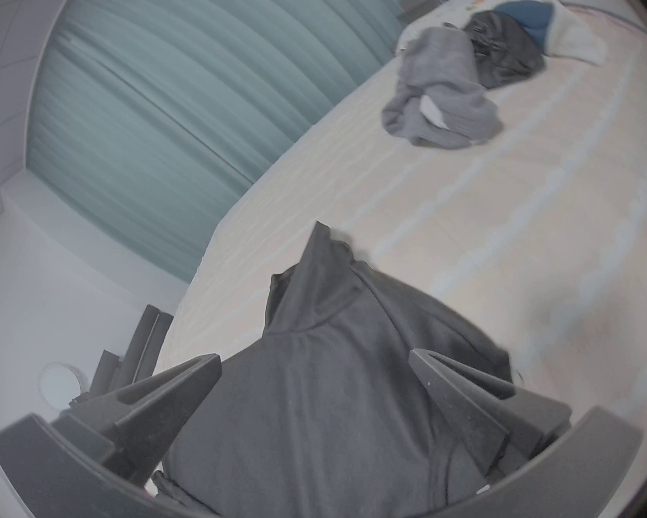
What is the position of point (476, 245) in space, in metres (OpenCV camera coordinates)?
(0.129, -0.011, 0.148)

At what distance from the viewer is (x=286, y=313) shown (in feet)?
0.845

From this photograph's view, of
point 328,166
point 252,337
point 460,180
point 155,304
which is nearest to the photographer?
point 460,180

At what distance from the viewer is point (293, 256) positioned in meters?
0.341

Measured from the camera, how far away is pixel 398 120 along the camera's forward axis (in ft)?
1.016

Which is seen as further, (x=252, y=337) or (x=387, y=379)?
(x=252, y=337)

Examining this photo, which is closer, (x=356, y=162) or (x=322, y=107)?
(x=356, y=162)

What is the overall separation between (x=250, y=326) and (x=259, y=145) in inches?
50.03

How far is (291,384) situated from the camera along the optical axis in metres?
0.196

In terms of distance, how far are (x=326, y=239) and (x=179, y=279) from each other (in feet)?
8.297

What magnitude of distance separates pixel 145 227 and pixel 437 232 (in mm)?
2223

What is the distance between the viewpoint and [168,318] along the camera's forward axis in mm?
1772

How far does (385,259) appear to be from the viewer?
0.685 feet

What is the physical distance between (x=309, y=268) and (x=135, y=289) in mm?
2420

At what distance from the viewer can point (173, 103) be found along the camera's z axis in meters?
0.891

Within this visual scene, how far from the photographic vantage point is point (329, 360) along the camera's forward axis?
186 millimetres

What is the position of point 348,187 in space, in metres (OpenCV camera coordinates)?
(0.044, -0.121, 0.336)

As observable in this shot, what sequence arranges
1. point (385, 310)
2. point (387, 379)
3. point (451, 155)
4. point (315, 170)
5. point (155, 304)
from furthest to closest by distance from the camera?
point (155, 304), point (315, 170), point (451, 155), point (385, 310), point (387, 379)

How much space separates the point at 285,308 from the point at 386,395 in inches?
6.53

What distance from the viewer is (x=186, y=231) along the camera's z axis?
1596 mm

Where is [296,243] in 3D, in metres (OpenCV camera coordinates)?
(-0.048, -0.027, 0.359)

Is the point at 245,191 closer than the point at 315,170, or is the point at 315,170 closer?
the point at 315,170

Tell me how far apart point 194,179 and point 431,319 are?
5.459ft
